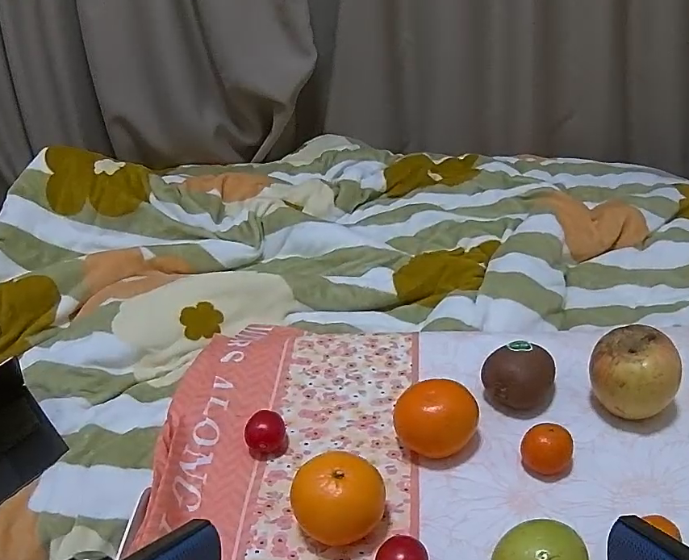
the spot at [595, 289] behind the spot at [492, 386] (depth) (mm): 507
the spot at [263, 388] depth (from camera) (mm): 486
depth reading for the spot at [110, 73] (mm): 1415
